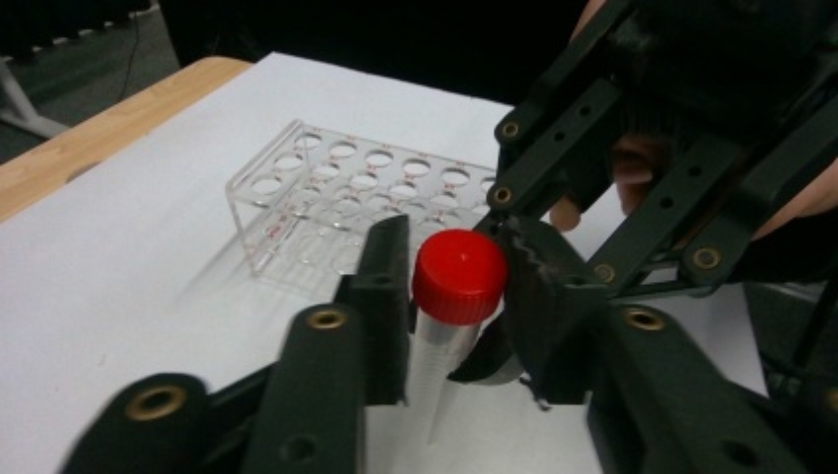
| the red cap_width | 0.8 inches. |
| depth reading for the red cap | 3.8 inches. |
